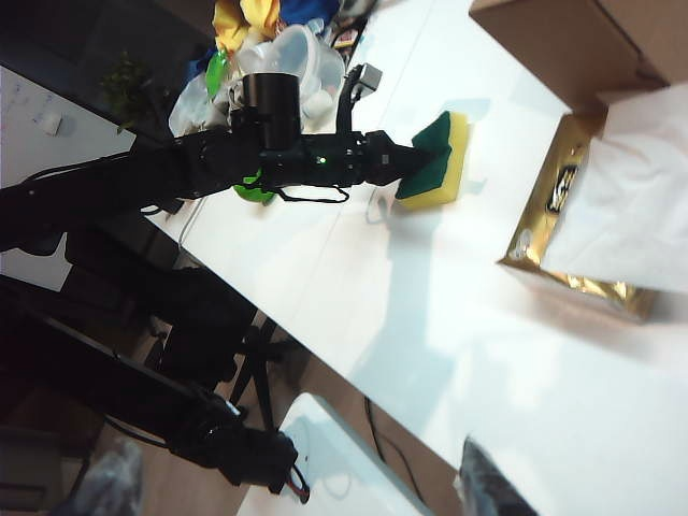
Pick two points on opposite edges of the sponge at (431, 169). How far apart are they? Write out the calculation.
True size ≈ 10.7 cm
Endpoints: (424, 206), (442, 113)
Size in pixels = √((442 − 424)² + (206 − 113)²) = 95 px
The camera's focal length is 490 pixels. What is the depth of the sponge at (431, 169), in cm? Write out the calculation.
Distance = focal length × true size / size in pixels = 490 × 10.7 / 95 = 55.2 cm
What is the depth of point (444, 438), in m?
0.43
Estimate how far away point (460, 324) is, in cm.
46.6
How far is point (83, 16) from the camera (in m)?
3.26
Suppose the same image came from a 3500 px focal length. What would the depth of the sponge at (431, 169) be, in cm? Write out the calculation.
Distance = focal length × true size / size in pixels = 3500 × 10.7 / 95 = 394.2 cm
